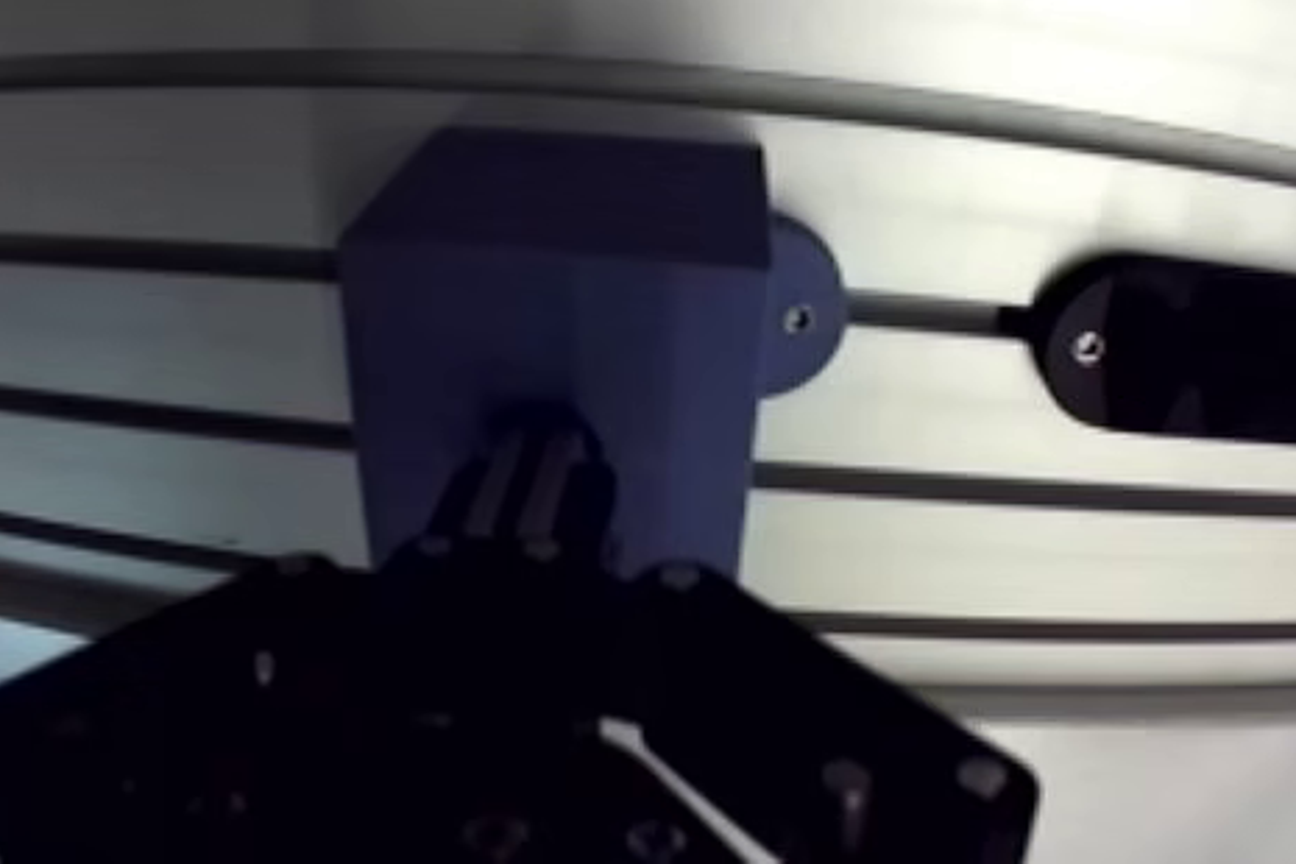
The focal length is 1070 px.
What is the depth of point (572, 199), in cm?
19.6
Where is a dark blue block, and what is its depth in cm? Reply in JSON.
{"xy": [553, 255], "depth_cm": 17.4}
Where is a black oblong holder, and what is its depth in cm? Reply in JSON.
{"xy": [1188, 349], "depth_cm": 23.4}
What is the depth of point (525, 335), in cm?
18.0
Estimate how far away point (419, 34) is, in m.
0.222
